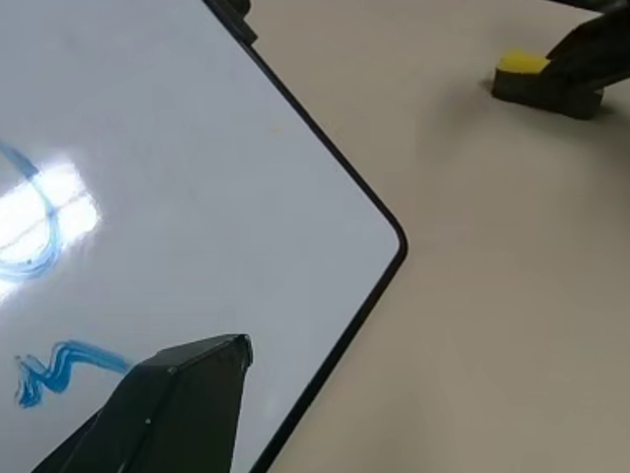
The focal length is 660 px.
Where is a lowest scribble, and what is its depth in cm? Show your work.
Pixel: (70, 366)
Endpoints: (21, 382), (111, 352)
Size in the image = sqrt((111 - 21)^2 + (382 - 352)^2) = 95 px
Real size: about 2.3 cm
Distance = focal length * real size / size in the image = 660 * 2.3 / 95 = 16.0 cm
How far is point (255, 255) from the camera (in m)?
0.219
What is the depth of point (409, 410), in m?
0.234
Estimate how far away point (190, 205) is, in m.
0.208
